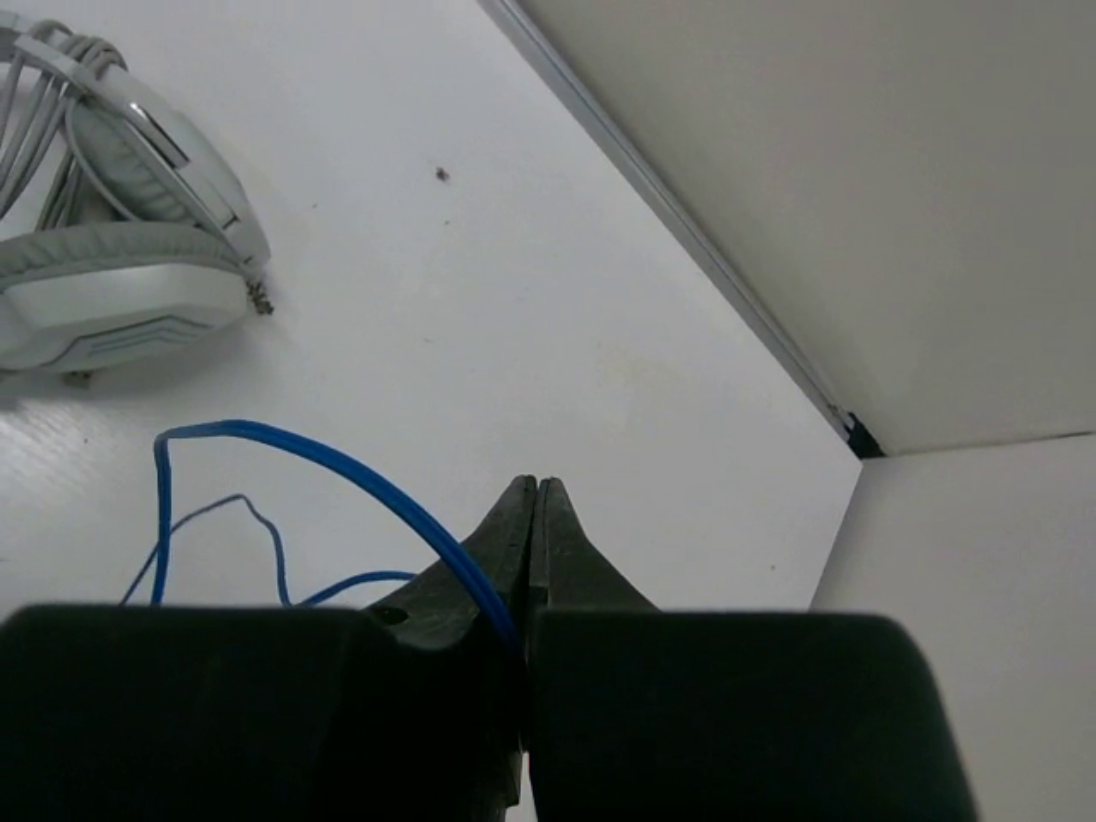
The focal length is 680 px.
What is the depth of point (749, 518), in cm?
63.4
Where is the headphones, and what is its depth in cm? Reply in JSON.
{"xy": [142, 257], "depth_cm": 29.5}
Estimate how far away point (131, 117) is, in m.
0.313
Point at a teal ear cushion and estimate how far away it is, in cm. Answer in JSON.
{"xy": [77, 249], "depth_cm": 28.5}
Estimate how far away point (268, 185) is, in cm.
43.5
